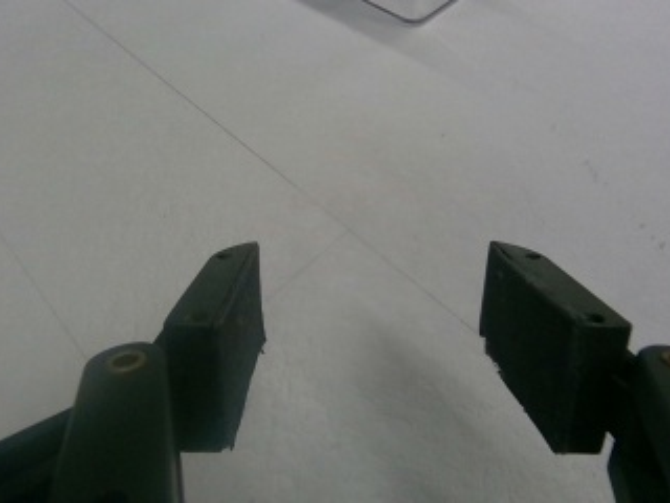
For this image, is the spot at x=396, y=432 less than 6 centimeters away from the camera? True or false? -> False.
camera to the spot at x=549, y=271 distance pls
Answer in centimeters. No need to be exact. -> About 9 centimeters.
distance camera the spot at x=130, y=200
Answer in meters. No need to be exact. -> About 0.18 meters.
